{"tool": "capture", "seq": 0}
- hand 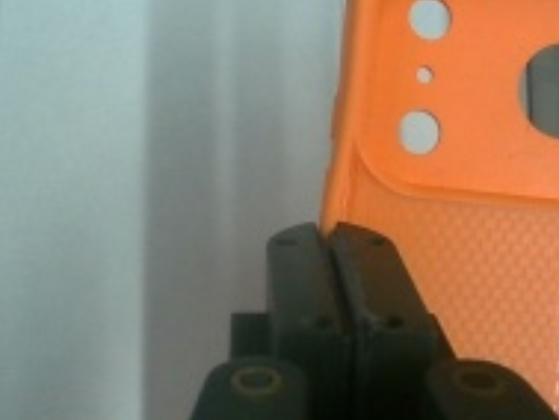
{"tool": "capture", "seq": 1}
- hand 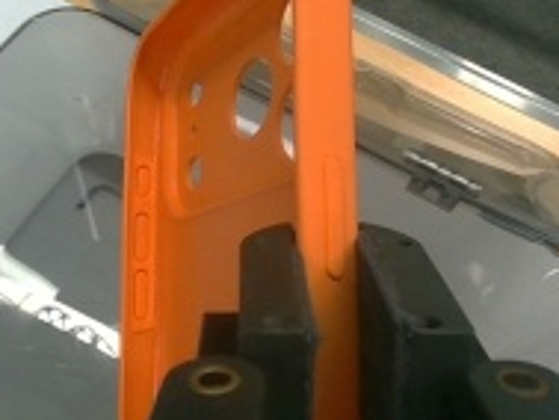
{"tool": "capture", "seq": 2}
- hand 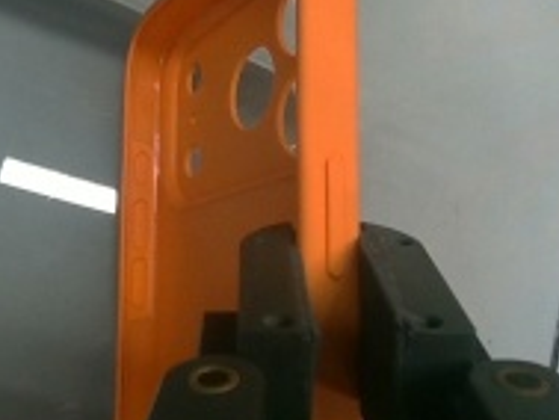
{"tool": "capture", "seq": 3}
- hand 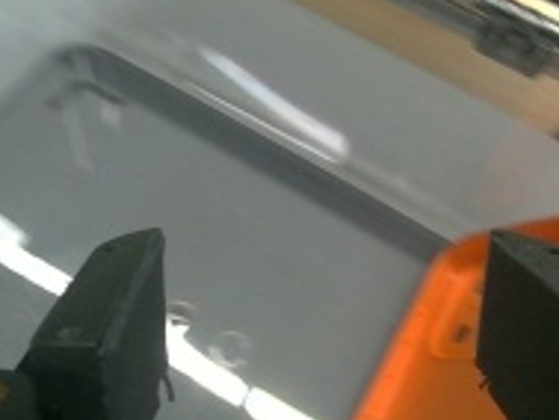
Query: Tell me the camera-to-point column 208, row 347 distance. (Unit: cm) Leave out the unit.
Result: 22.0
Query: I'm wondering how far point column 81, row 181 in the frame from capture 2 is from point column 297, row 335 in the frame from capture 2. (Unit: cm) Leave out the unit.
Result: 10.3
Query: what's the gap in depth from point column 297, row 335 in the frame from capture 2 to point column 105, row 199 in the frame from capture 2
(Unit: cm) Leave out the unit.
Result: 8.8
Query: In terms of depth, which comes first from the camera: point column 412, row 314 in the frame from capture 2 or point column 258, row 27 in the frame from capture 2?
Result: point column 412, row 314 in the frame from capture 2
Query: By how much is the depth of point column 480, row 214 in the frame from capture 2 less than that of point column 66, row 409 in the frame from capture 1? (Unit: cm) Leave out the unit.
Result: 6.4
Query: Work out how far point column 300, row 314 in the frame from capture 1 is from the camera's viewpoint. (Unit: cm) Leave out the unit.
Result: 7.7
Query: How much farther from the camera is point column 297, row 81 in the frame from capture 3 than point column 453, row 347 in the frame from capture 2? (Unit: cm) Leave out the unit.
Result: 20.4
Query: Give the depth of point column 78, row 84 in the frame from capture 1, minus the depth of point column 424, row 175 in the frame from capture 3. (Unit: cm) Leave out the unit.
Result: 4.4
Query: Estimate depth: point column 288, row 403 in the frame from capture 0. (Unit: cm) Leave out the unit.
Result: 6.3
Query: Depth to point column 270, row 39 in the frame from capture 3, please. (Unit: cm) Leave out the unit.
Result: 28.8
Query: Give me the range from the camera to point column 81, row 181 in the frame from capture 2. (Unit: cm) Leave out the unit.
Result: 16.0
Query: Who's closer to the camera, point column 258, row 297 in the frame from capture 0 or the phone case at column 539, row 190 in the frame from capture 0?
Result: phone case at column 539, row 190 in the frame from capture 0
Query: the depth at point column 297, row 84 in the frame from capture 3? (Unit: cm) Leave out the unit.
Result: 27.7
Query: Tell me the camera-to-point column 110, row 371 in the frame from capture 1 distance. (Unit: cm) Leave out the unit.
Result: 28.3
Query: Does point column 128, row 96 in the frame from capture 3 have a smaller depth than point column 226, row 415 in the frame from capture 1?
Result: No
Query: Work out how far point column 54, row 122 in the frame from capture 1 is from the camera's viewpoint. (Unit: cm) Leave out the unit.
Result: 30.5
